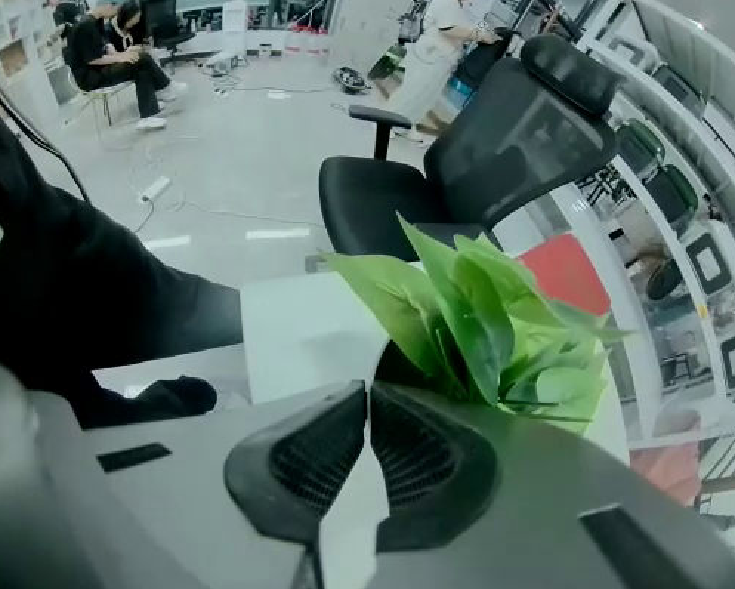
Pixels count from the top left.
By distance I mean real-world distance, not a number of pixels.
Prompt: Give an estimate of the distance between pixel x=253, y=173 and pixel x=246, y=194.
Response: 18.6cm.

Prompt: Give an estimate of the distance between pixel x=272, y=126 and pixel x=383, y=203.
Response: 146.4cm.

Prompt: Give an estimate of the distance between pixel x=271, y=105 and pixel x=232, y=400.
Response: 223.3cm.

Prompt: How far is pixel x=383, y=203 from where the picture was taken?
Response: 70.2cm.

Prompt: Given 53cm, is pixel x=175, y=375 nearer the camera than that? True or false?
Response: False.

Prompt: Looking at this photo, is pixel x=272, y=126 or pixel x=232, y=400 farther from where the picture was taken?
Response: Pixel x=272, y=126.

